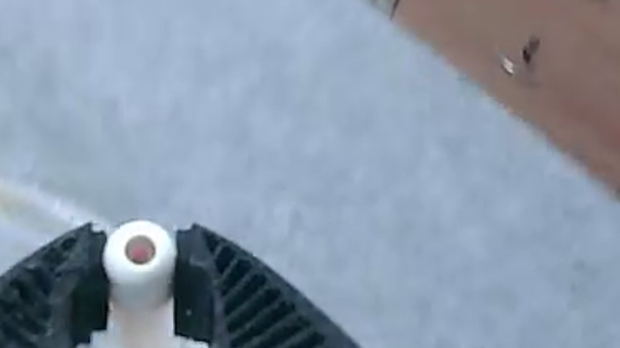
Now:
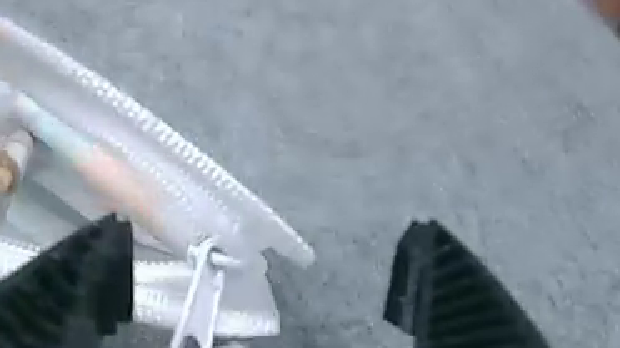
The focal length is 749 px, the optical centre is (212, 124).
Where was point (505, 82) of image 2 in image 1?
[512, 245]
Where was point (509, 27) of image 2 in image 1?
[510, 195]
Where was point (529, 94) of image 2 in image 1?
[535, 256]
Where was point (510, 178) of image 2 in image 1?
[525, 337]
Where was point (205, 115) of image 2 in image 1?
hidden
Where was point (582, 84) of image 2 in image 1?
[585, 245]
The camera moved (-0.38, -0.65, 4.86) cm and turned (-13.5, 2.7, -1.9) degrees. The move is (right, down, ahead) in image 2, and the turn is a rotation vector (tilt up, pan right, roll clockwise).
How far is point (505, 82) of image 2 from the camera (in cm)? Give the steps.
Same point in image 1: (512, 245)
Lens distortion: small
With the camera's turn undone = (512, 245) rotated by (13.5, -2.7, 1.9) degrees = (467, 76)
Disparity in x = 467 - 505 = -38 px
Pixels from centre = 467 - 212 = 255 px
Depth = (focal length · move right - pixels from centre · move ahead) / disparity = (749 · (-0.38) - 255 · 4.86) / (-38) = (-284.62 - 1239.3) / (-38) = -1523.92 / (-38) = 40.1 cm
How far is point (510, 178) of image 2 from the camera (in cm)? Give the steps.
Same point in image 1: (525, 337)
Lens distortion: small
With the camera's turn undone = (525, 337) rotated by (13.5, -2.7, 1.9) degrees = (469, 162)
Disparity in x = 469 - 510 = -41 px
Pixels from centre = 469 - 212 = 257 px
Depth = (focal length · move right - pixels from centre · move ahead) / disparity = (749 · (-0.38) - 257 · 4.86) / (-41) = (-284.62 - 1249.02) / (-41) = -1533.64 / (-41) = 37.4 cm
